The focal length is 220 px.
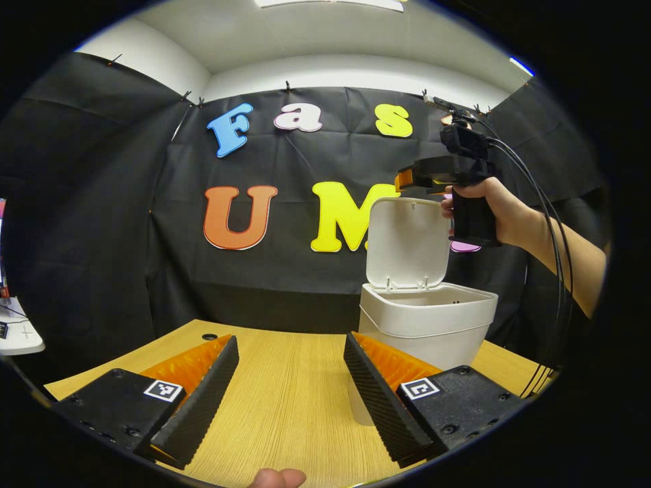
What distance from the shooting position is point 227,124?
85.8cm

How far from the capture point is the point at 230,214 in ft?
2.619

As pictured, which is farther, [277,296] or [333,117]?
[333,117]

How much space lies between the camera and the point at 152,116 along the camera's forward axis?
1.963ft

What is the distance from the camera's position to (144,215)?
0.658 m

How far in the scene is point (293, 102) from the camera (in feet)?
2.889

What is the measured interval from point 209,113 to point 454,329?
54.42 inches

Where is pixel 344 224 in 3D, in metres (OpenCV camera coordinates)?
(0.072, -0.085, 0.813)

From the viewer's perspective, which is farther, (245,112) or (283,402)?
(245,112)

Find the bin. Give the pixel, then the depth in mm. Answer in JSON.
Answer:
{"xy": [428, 325], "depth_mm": 218}

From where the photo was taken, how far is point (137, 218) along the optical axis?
2.061ft

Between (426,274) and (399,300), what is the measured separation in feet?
0.287

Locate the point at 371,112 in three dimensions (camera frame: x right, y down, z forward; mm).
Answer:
(256, -738, 875)

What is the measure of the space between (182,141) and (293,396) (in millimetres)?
1219

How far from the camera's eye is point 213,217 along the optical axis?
785 millimetres

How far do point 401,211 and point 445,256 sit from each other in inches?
5.85

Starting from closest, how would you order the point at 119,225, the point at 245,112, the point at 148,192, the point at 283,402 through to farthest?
the point at 283,402 < the point at 119,225 < the point at 148,192 < the point at 245,112

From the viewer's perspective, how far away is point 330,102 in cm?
88.2

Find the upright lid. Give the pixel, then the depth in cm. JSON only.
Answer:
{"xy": [408, 240], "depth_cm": 42.0}
